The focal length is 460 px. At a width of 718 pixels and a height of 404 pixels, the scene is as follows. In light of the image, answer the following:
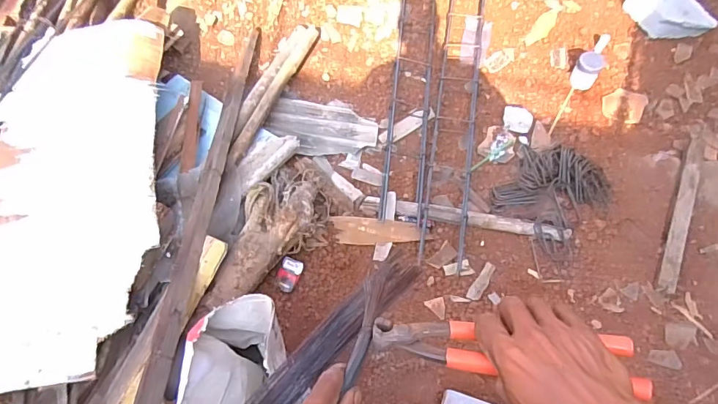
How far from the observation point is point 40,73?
4.961 feet

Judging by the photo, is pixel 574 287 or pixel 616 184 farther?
pixel 616 184

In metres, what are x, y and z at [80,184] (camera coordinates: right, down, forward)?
(-0.789, -0.049, 1.292)

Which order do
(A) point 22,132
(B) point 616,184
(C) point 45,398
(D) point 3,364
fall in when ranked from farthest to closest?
(B) point 616,184, (A) point 22,132, (C) point 45,398, (D) point 3,364

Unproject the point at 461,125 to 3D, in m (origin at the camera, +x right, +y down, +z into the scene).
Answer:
(0.398, -0.298, 1.779)

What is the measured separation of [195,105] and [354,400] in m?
1.521

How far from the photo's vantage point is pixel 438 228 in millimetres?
1605

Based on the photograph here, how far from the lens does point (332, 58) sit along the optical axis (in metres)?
1.953

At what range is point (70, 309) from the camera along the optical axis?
110.1 cm

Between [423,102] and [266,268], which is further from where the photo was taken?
[423,102]

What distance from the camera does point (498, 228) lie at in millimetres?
1589

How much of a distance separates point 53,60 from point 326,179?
3.305 ft

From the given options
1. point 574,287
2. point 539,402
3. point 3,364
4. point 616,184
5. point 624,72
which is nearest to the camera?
point 539,402

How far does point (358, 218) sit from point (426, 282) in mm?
319

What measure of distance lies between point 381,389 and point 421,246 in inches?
18.38

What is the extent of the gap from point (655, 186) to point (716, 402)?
73.0 centimetres

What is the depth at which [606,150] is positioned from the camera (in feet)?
5.729

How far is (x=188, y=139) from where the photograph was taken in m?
1.608

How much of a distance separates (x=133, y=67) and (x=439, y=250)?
1205 millimetres

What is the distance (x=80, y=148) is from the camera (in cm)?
133.8

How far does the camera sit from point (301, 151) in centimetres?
173.3

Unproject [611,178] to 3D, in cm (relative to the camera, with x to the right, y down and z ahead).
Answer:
(93.5, -8.6, 169.2)
